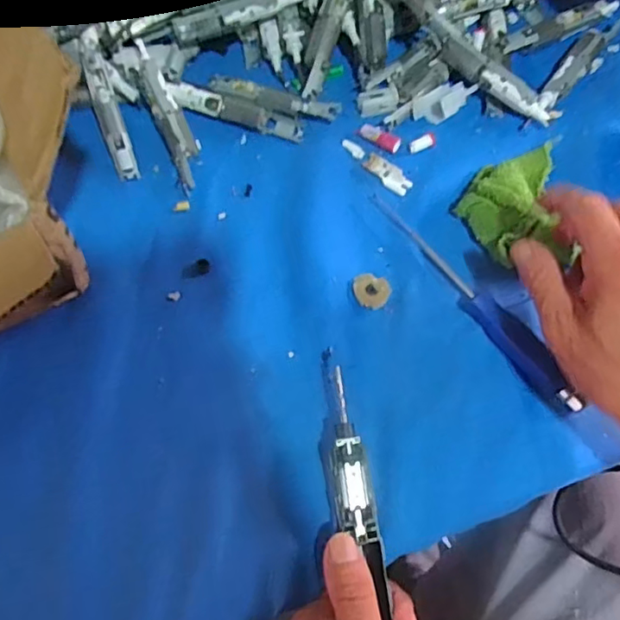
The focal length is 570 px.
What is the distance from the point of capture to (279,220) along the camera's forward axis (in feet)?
1.35

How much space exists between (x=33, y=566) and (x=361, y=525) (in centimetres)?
18.6

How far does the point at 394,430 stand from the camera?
34.6cm

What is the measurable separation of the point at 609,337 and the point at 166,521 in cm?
26.0

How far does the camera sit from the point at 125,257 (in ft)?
1.30

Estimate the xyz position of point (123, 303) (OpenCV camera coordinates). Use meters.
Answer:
(-0.124, -0.004, 0.382)

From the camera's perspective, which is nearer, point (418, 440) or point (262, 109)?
point (418, 440)

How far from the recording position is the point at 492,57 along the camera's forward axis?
0.45 meters

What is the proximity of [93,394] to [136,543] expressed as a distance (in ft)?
0.31

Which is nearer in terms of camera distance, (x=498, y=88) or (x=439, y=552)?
(x=498, y=88)

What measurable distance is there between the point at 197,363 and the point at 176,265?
74 millimetres

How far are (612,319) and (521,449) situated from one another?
101mm

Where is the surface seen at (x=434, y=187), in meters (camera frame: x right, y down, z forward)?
(0.091, -0.089, 0.419)

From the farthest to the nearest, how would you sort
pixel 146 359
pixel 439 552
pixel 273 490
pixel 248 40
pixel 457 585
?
pixel 439 552, pixel 457 585, pixel 248 40, pixel 146 359, pixel 273 490

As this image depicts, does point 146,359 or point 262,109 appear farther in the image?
point 262,109

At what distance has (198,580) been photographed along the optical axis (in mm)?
316

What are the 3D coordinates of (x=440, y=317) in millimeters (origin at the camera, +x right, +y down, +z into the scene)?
(85, 5, 374)

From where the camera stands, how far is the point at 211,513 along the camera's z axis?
33.1cm

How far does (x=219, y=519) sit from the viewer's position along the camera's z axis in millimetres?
329

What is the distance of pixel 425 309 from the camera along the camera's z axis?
0.38 metres

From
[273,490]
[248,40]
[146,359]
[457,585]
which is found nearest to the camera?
[273,490]

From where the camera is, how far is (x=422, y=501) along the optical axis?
1.085 ft

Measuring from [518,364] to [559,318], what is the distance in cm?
5.9
